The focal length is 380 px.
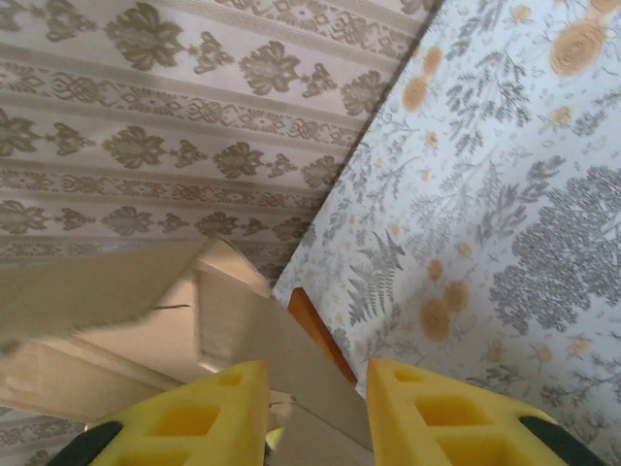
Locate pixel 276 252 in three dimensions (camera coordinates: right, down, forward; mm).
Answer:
(-73, 39, 743)

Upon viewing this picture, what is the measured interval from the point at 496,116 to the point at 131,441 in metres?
0.389

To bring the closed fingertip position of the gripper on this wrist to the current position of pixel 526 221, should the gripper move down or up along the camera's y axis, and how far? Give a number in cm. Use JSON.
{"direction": "up", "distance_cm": 4.5}

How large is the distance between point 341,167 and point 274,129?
0.457 feet

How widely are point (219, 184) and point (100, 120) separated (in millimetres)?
178

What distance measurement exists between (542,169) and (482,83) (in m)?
0.112

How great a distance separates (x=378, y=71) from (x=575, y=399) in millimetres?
406

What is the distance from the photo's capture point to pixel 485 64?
0.369m

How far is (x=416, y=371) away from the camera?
0.265 ft

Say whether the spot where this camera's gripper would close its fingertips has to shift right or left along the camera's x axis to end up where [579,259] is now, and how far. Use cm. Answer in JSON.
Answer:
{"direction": "right", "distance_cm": 20.6}

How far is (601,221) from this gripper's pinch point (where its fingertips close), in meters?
0.286

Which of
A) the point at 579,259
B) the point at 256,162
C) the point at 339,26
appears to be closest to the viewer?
the point at 579,259

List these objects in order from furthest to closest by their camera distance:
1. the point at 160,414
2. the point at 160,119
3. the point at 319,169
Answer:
the point at 319,169 → the point at 160,119 → the point at 160,414

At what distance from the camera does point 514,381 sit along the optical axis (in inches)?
13.20

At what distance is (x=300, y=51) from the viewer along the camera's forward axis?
17.14 inches

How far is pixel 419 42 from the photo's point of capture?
1.535 feet

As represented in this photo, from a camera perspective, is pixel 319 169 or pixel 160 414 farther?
pixel 319 169

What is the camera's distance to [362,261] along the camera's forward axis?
0.538 meters

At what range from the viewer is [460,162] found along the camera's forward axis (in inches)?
15.49

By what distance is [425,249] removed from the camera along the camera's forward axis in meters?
0.433

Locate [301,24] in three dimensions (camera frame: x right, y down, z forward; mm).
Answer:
(-13, -227, 412)

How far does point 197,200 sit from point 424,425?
0.554m

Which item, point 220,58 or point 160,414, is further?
point 220,58

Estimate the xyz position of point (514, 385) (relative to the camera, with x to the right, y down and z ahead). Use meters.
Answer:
(0.180, 0.137, 0.335)

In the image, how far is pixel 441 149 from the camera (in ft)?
1.366

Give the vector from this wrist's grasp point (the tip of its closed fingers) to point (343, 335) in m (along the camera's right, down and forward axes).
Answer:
(0.044, 0.120, 0.483)
